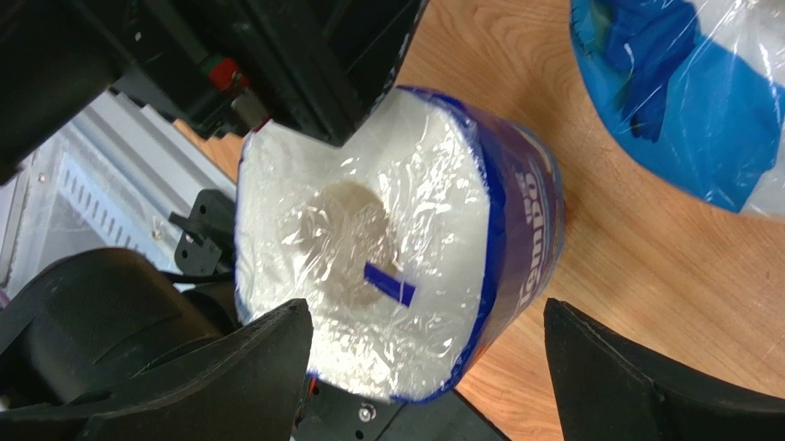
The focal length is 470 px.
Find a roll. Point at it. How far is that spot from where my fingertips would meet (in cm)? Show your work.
Where the fingertips would meet: pixel (425, 313), depth ≈ 14.9 cm
Roll: pixel (405, 273), depth ≈ 14.1 cm
Forward = object depth - fingertip depth = 14.1 - 14.9 = -0.8 cm
Right of the fingertips ≈ -0.6 cm
Down from the fingertips ≈ -1.3 cm
Distance = √(forward² + right² + down²) = √((-0.8)² + (-0.6)² + (-1.3)²) = 1.6 cm
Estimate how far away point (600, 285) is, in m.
0.224
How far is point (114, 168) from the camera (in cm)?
36.9
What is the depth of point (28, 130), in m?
0.100
